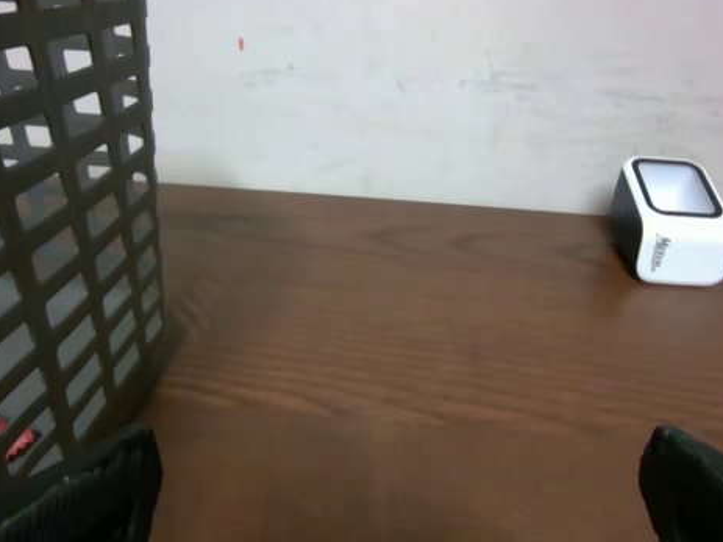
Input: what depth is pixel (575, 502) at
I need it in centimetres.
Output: 26.9 cm
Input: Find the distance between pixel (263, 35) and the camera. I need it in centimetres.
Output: 53.8 cm
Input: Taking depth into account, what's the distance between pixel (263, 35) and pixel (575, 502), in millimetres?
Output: 510 mm
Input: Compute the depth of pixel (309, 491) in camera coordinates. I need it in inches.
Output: 10.9 in
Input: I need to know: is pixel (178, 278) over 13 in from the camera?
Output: yes
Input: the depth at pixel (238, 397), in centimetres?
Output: 33.6 cm
